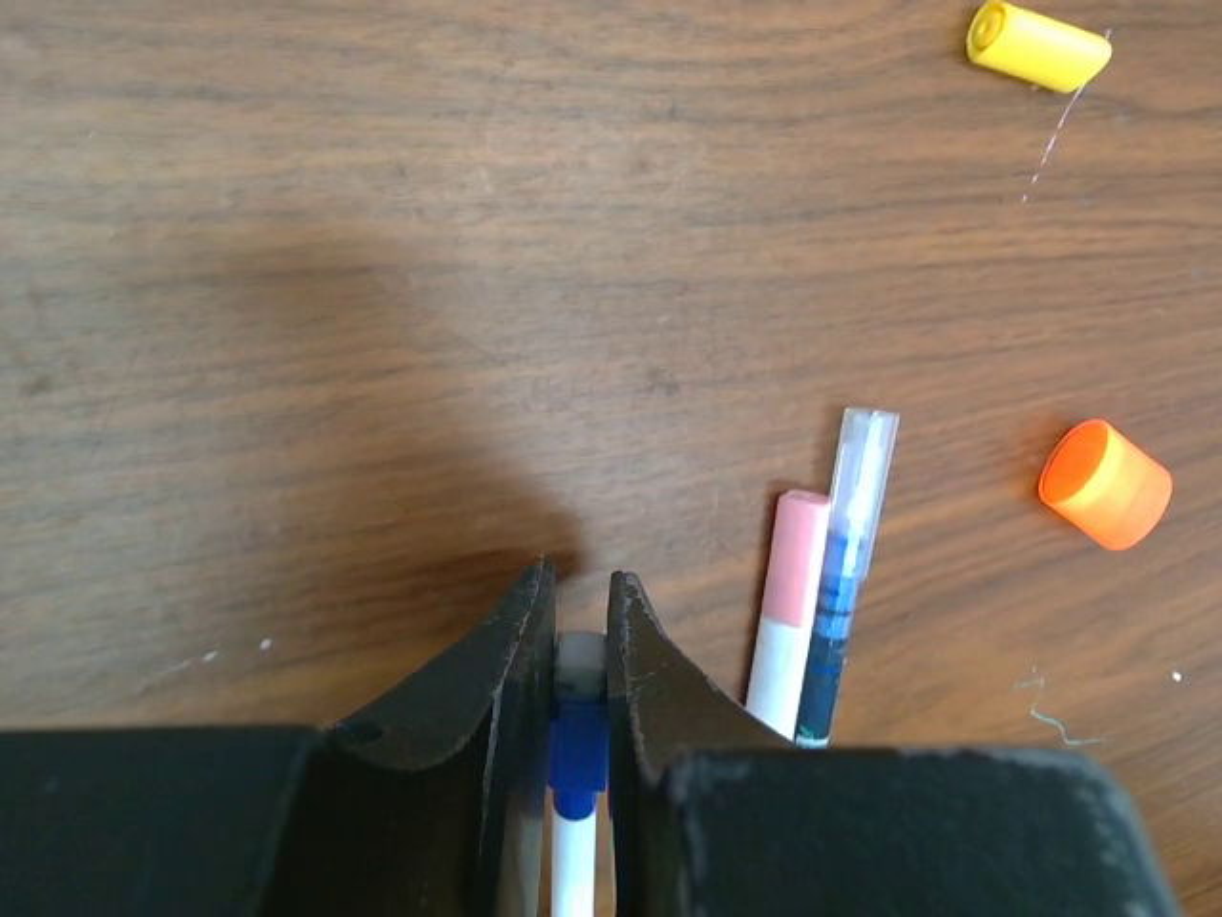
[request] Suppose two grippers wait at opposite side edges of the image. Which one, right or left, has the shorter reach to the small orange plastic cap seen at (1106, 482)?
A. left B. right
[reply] B
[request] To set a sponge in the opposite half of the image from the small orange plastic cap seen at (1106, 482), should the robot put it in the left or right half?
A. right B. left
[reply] B
